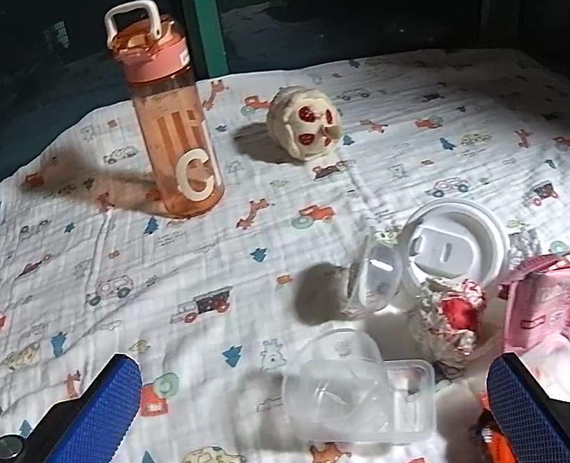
Operator: The point at <310, 92> and the point at <443, 71>: how much farther off is the second one?
[A] 195 mm [B] 129 mm
Robot: A
Operator: Looking at this photo, what's the depth of the point at <257, 222>?
[A] 267 mm [B] 158 mm [C] 94 mm [D] 450 mm
Robot: D
Operator: Distance from camera to the point at <184, 311>: does it exceed 600 mm?
[A] Yes [B] No
Robot: B
Operator: When you look at this picture and think about how far things are from the camera, which would you say is nearer, the point at <42, 89> or the point at <373, 382>?
[A] the point at <42, 89> [B] the point at <373, 382>
Robot: B
Operator: distance from camera to the point at <442, 428>?
[A] 114 mm [B] 250 mm [C] 549 mm
Robot: B
Operator: Using depth, how far is the point at <373, 382> from the point at <184, 311>?
[A] 177 mm [B] 89 mm
Robot: A
Operator: What's the 3D distance the point at <442, 428> to the point at <42, 89>?
[A] 666 mm [B] 1363 mm [C] 325 mm [D] 159 mm
Robot: A
